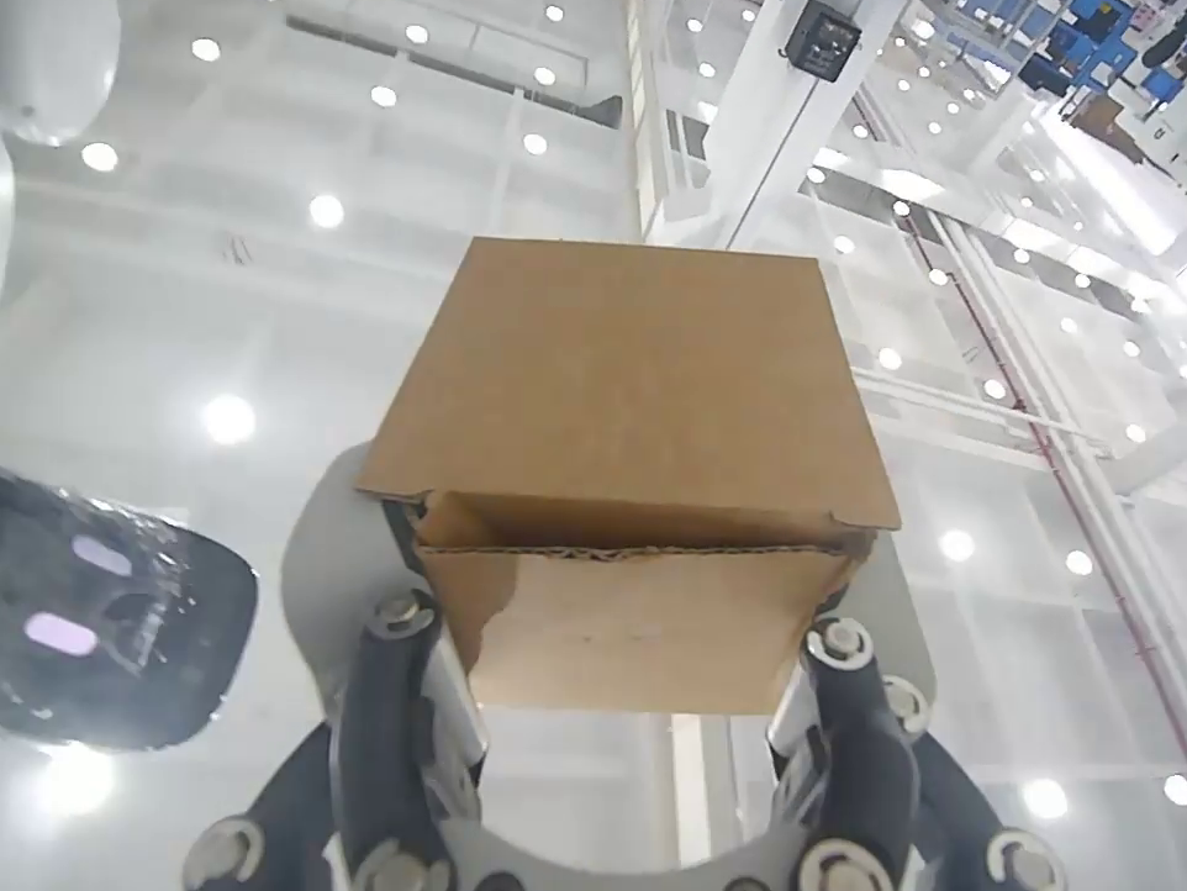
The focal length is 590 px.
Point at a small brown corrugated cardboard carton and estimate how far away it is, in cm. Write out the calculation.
Pixel: (633, 446)
Edges: (364, 465), (891, 491)
Apparent size = √((891 - 364)² + (491 - 465)²) = 528 px
Physical size ≈ 8.1 cm
Distance = focal length × physical size / apparent size = 590 × 8.1 / 528 = 9.1 cm
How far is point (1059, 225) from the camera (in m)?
6.78
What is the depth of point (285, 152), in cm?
658.4
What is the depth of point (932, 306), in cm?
746.1
